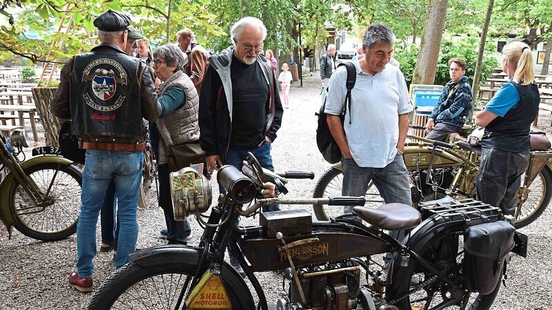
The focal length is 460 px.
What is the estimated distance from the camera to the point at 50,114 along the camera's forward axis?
6.14 metres

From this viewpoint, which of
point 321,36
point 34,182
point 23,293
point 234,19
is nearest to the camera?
point 23,293

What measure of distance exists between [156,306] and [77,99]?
4.78 ft

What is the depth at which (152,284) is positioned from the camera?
95.7 inches

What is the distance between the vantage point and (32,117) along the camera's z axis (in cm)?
923

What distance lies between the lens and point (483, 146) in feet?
13.3

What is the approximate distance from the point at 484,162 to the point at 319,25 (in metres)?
20.6

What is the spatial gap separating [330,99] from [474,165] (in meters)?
2.10

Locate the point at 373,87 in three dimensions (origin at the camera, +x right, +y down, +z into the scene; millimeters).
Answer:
(693, -480, 3281)

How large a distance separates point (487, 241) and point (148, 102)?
235cm

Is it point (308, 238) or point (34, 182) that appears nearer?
point (308, 238)

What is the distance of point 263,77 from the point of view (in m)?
3.65

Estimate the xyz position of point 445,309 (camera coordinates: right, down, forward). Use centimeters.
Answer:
(112, 102, 306)

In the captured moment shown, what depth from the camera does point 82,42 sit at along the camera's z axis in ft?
19.4

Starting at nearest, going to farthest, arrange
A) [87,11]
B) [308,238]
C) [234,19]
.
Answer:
[308,238] → [87,11] → [234,19]

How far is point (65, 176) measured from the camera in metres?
4.37

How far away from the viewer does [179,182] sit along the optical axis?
2.22m

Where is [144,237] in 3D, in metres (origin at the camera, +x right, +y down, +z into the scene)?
(-1.30, 0.81, 4.55)

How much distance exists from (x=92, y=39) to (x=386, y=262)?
205 inches

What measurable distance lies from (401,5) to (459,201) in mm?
23157

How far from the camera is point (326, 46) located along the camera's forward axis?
119ft

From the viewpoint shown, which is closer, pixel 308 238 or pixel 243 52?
pixel 308 238

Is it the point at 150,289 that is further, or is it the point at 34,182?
the point at 34,182
